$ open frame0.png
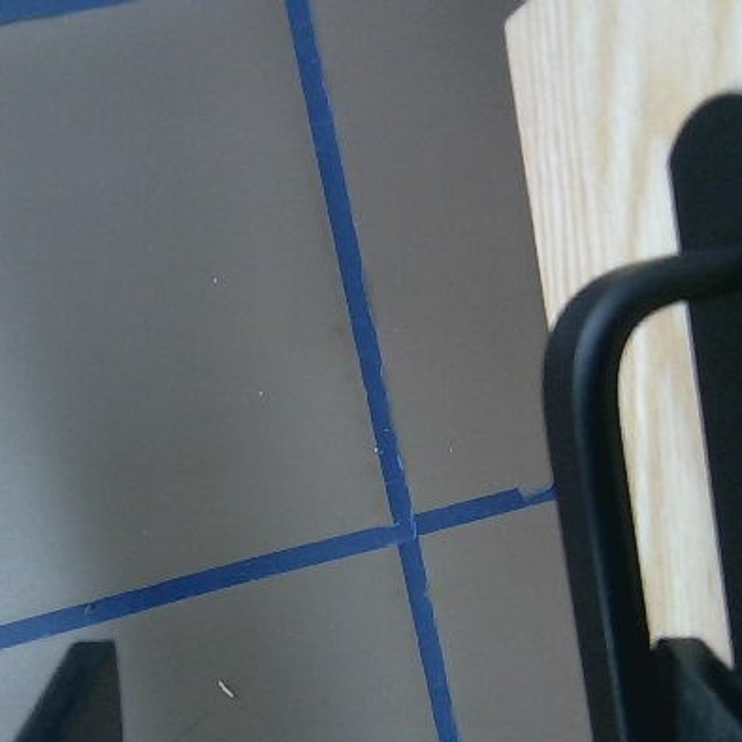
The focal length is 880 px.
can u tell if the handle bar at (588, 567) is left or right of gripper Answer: right
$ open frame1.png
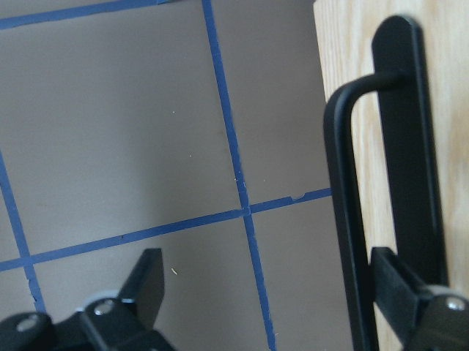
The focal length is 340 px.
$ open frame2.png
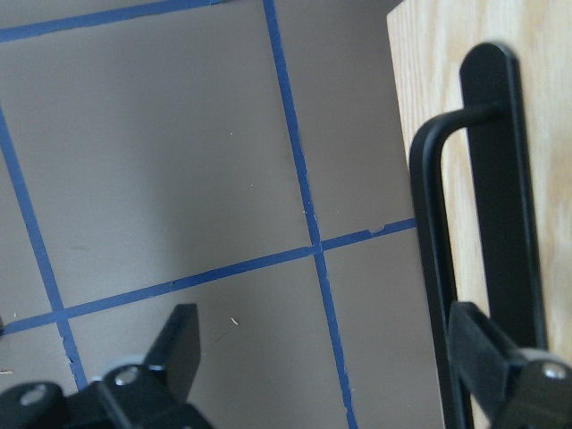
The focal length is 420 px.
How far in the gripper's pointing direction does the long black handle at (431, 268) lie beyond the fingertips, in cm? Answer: 1.6
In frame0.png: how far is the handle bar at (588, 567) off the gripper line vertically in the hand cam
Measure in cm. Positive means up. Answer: 2.5
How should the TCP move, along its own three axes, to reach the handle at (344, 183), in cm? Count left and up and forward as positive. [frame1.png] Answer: [-3.0, 3.9, -1.4]
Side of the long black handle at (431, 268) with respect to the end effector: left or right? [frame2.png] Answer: right
